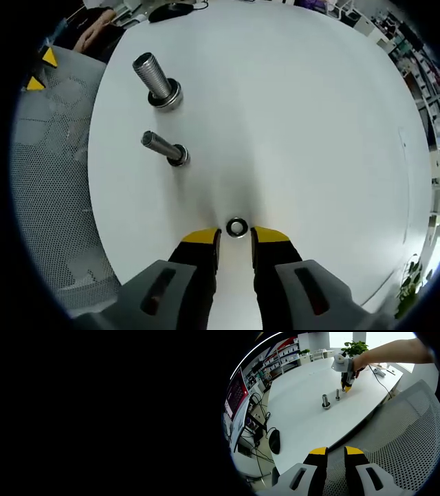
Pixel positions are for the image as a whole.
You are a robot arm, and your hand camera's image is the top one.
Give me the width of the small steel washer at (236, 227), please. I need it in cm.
2.0 cm
